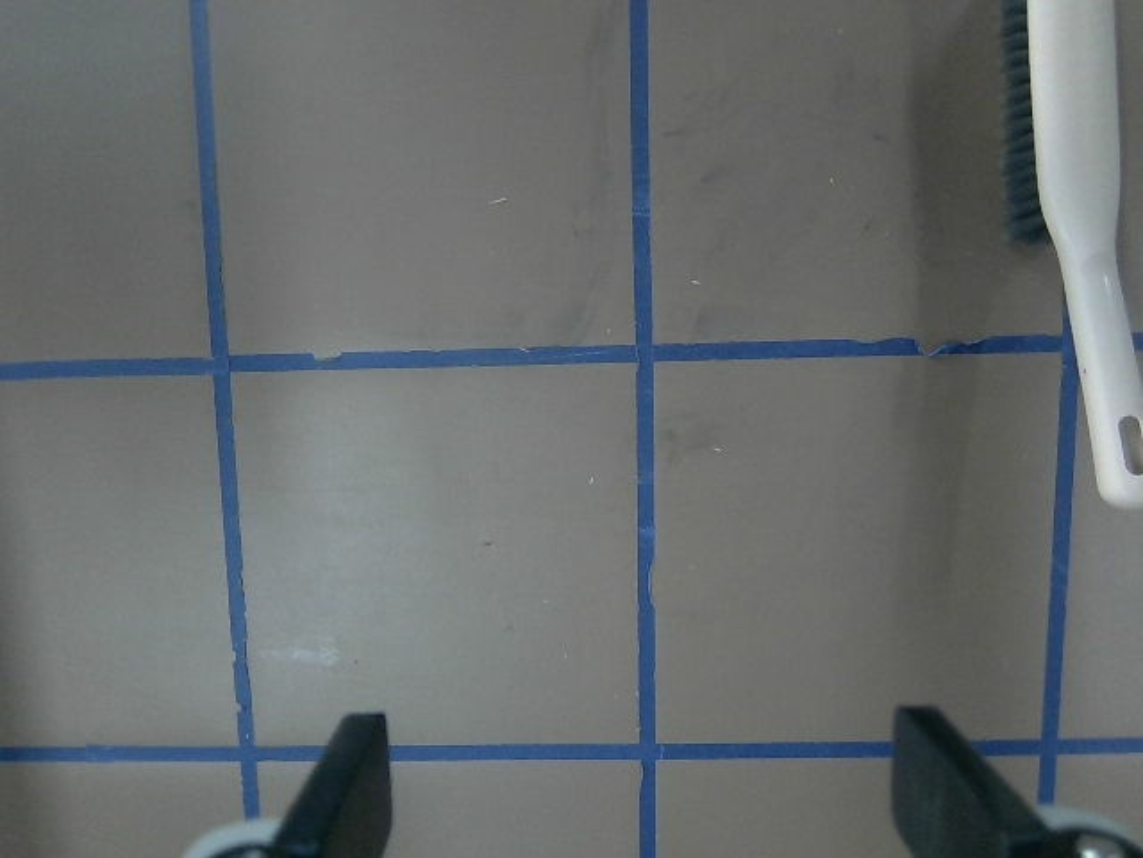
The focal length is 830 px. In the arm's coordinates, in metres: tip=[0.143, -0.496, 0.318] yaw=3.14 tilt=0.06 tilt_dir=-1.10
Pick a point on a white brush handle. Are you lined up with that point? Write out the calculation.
White brush handle: pixel (1068, 31)
Where the gripper would land: (615, 502)
Gap right in the image ≈ 0.217 m
Gap up in the image ≈ 0.228 m
Image right, in the arm's axes = (cos(yaw), sin(yaw)) = (cos(3.14), sin(3.14)) = (-1.000, 0.002)
Image up, in the arm's axes = (-sin(yaw), cos(yaw)) = (-0.002, -1.000)
Move = gap right × image right + gap up × image up = 0.217 × (-1.000, 0.002) + 0.228 × (-0.002, -1.000) = (-0.217, -0.228) m
Target = tip + move = (0.143, -0.496) + (-0.217, -0.228) = (-0.074, -0.724) m
Length of the move = √((-0.217)² + (-0.228)²) = 0.315 m
Lined up (within 0.02 m)? 0.315 ≥ 0.02, so no
